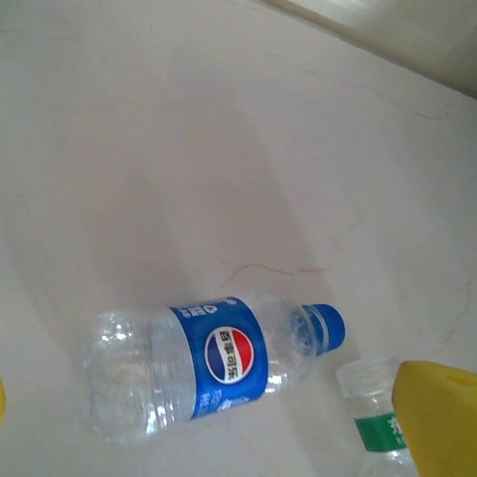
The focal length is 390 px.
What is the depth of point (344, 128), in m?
0.37
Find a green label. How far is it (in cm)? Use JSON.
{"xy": [381, 431], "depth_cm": 21.6}
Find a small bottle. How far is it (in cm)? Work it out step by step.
Pixel: (164, 367)
Endpoints: (204, 302), (218, 410)
Span in pixels = √((218 - 204)² + (410 - 302)²) = 109 px
True span ≈ 5.3 cm
Depth = focal length · true span / span in pixels = 390 · 5.3 / 109 = 19.0 cm
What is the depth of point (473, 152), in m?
0.42
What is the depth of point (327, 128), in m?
0.36
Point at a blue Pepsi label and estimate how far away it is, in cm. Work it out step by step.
Pixel: (222, 328)
Endpoints: (212, 301), (233, 405)
Span in pixels = √((233 - 212)² + (405 - 301)²) = 106 px
True span ≈ 5.2 cm
Depth = focal length · true span / span in pixels = 390 · 5.2 / 106 = 19.1 cm
